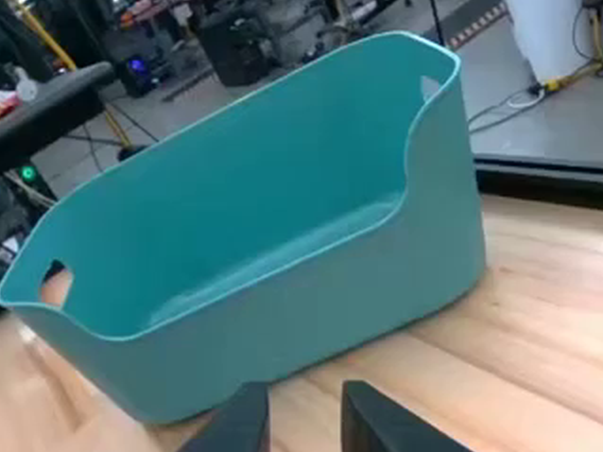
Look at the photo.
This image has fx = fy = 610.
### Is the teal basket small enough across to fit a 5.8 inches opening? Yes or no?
no

